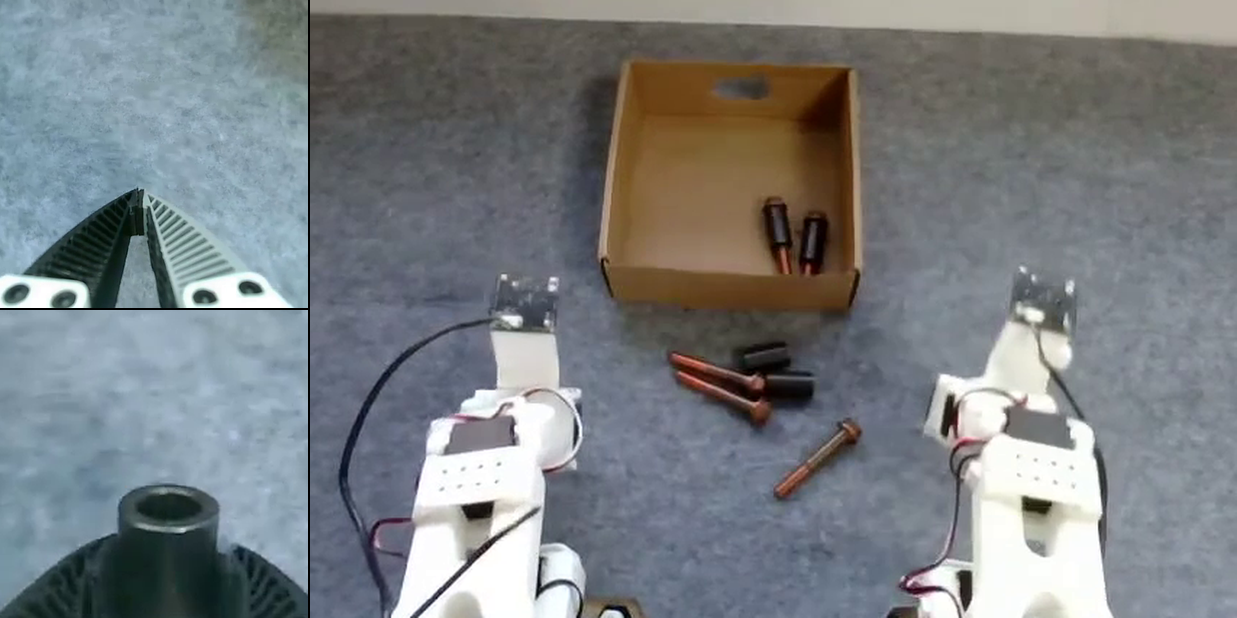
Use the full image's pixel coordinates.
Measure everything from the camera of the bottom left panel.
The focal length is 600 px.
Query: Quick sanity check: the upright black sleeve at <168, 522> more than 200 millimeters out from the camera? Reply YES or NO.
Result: NO
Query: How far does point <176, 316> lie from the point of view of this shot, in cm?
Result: 14.8 centimeters
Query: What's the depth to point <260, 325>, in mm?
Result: 145 millimeters
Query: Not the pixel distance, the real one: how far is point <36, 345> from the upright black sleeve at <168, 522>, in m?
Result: 0.068 meters
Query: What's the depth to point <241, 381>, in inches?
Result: 5.7 inches
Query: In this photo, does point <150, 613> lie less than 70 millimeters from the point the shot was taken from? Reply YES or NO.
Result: NO
